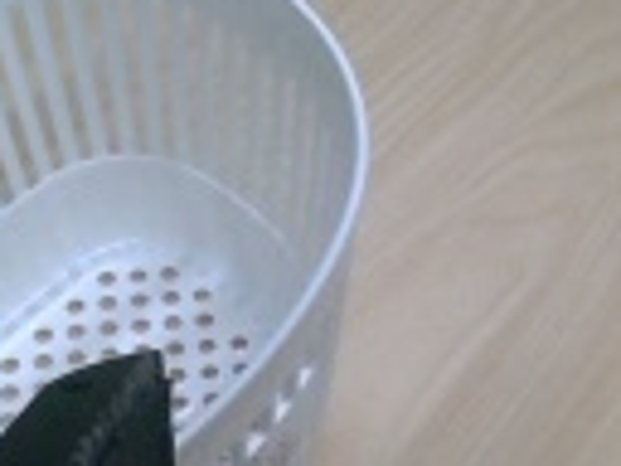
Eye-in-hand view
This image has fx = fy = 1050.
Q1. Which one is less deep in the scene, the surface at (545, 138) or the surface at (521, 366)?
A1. surface at (521, 366)

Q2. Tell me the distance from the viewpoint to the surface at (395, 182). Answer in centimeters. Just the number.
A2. 32.4

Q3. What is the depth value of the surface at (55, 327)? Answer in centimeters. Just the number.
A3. 28.3

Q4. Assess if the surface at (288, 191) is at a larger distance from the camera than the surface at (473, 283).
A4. No.

